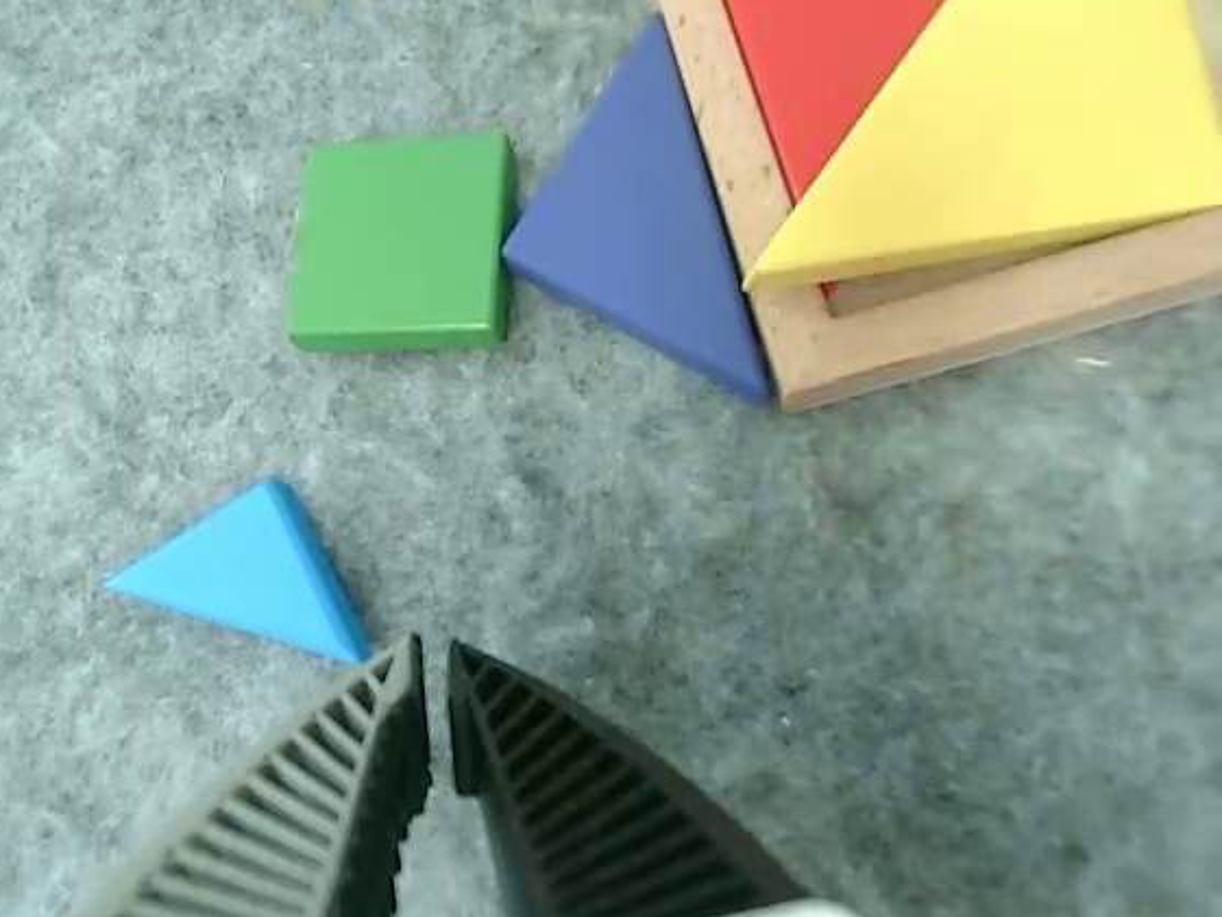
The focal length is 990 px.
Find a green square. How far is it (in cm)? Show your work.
Location: (399, 240)
Endpoints: (396, 137), (404, 348)
Size in the image = sqrt((404 - 396)^2 + (348 - 137)^2) = 211 px
Physical size ≈ 3.9 cm
Depth = focal length * physical size / size in the image = 990 * 3.9 / 211 = 18.3 cm
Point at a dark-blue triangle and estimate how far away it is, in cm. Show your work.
Location: (645, 225)
Endpoints: (512, 271), (720, 208)
Size in the image = sqrt((720 - 512)^2 + (271 - 208)^2) = 217 px
Physical size ≈ 3.6 cm
Depth = focal length * physical size / size in the image = 990 * 3.6 / 217 = 16.4 cm
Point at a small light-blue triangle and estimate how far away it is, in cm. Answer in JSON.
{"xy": [253, 571], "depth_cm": 17.2}
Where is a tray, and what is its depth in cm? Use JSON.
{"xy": [961, 323], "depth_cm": 14.7}
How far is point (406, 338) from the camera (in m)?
0.174
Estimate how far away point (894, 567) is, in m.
0.156
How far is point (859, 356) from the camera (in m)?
0.149
